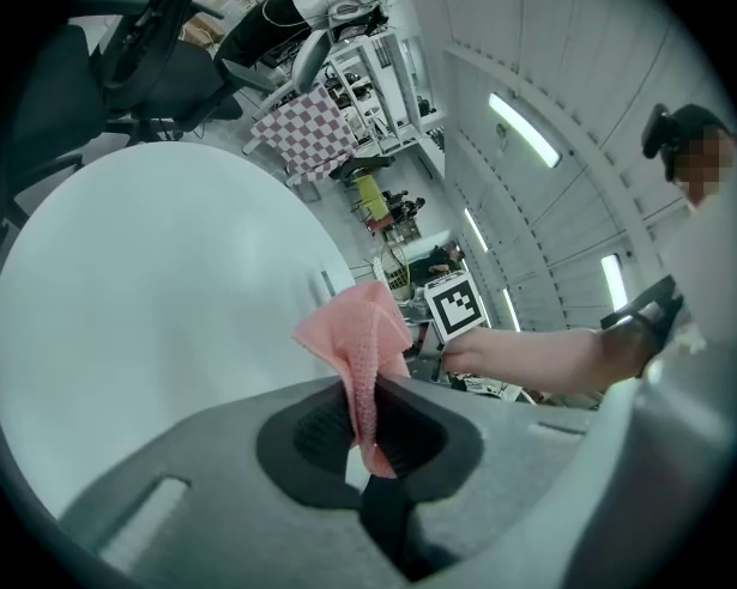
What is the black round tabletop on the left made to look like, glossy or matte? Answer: The round tabletop on the left isn't black; it is white.
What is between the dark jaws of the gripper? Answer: A pink cloth is between the gripper's jaws.
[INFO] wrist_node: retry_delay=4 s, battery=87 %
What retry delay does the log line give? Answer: The log line gives a retry delay of 4 s.
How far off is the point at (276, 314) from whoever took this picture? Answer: 18.2 cm
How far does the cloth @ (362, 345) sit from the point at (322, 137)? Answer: 160.6 cm
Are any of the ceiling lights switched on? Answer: Yes, they are lit.
